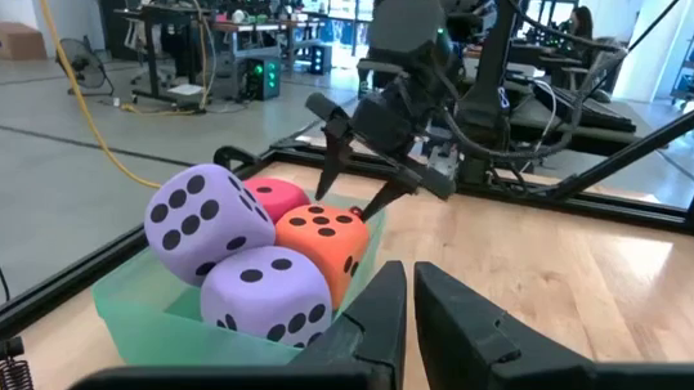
How much distance separates the camera from the purple die @ 267,294? Reply in plain English.

1.0 ft, roughly.

Roughly how far is the spot at 283,115 from the spot at 572,274 in the actual scene? Reply in plain English.

My estimate is 12.9 ft.

Which sits in front relative to the camera, the spot at 283,115 or the spot at 590,294? Reply in plain English.

Should be the spot at 590,294.

Of the spot at 572,274 and the spot at 195,148, which has the smaller depth? Reply in plain English.

The spot at 572,274 is closest.

Give me the depth of the spot at 276,95. Reply in plain English.

Maybe 15.4 ft.

